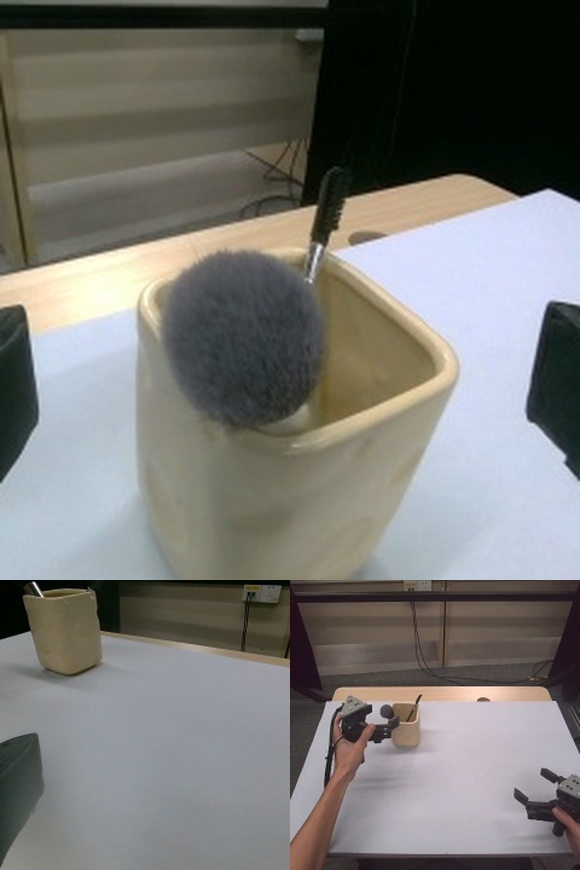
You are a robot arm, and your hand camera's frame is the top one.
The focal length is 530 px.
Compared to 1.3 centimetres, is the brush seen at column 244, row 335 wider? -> Yes.
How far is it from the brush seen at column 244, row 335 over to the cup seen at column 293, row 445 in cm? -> 4.4
